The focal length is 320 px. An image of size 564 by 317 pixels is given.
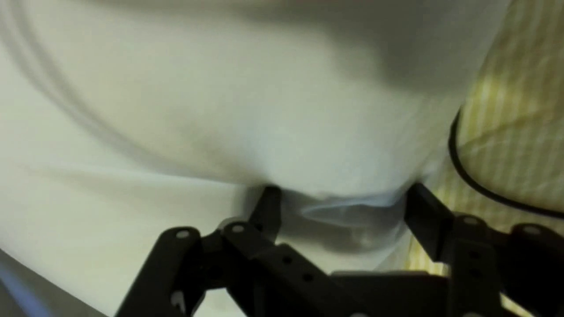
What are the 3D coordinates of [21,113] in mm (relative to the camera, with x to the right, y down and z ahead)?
(-144, -26, 179)

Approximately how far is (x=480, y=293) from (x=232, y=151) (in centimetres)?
12.2

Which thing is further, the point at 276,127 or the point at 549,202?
the point at 549,202

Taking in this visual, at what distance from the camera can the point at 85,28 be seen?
0.15 meters

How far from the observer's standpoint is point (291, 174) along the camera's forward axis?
0.537ft

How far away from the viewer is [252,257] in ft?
0.32

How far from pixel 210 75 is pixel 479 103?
0.17 m

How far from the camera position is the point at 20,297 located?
1009 millimetres

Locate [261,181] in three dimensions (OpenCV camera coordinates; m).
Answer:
(-0.011, 0.011, 0.171)

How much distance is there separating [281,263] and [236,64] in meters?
0.10

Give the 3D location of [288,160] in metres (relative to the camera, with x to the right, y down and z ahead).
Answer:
(0.003, 0.000, 0.162)

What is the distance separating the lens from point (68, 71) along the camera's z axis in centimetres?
16.2

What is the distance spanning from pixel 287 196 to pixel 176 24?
0.320 ft

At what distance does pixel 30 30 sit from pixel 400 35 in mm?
169

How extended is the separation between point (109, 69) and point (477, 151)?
0.747 feet

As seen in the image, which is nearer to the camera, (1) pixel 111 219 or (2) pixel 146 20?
(2) pixel 146 20

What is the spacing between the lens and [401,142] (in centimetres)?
15.3

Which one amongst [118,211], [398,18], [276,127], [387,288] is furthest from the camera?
[118,211]

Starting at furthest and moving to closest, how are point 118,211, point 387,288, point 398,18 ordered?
point 118,211
point 398,18
point 387,288

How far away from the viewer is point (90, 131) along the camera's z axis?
6.98 inches

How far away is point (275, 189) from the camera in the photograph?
16.3 centimetres

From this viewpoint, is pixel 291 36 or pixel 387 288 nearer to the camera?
pixel 387 288

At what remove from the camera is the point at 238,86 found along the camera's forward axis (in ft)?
0.51
